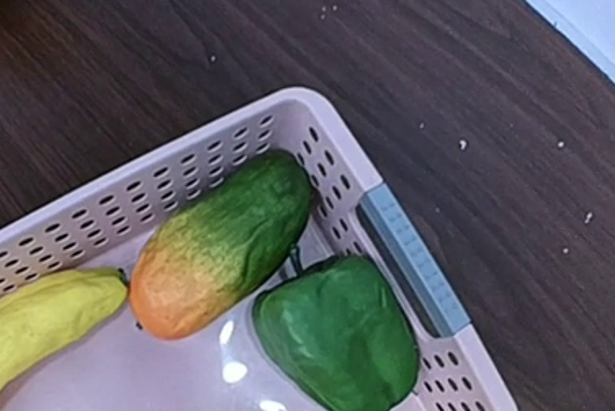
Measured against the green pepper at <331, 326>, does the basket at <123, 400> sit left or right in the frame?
Left
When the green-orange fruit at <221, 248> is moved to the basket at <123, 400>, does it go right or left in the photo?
Left
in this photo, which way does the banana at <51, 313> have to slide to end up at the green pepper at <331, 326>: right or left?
Right
